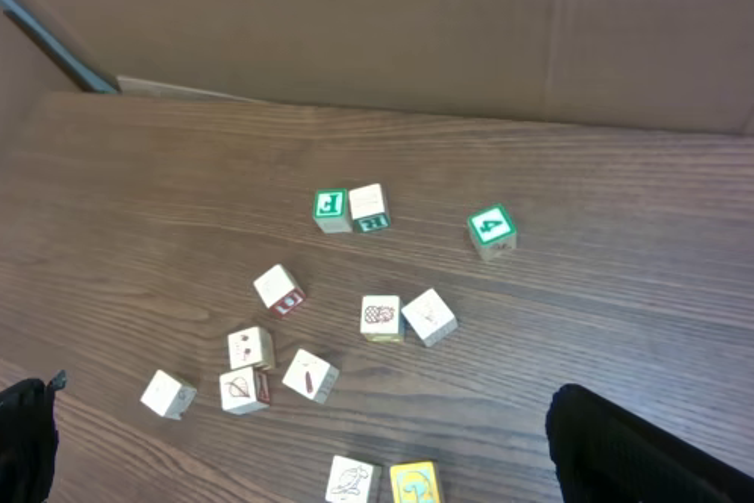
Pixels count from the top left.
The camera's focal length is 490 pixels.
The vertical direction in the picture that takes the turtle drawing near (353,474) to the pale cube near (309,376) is up.
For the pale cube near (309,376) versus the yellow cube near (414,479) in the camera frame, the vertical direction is up.
